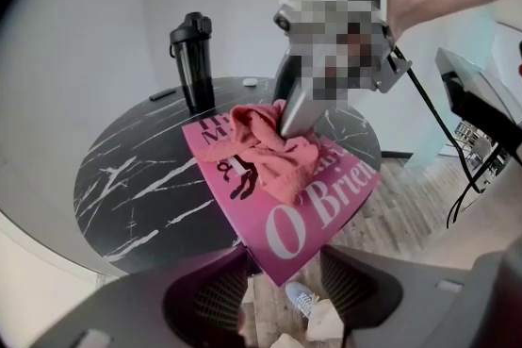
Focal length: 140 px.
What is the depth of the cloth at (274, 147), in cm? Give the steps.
Real span ≈ 8.1 cm
Opposite edges: (231, 125), (316, 169)
Span in the image = sqrt((316 - 231)^2 + (169 - 125)^2) = 96 px
Depth = focal length * real span / span in the image = 140 * 8.1 / 96 = 11.8 cm
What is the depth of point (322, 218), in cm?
11.2
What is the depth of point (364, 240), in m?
0.888
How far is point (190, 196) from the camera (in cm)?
14.7
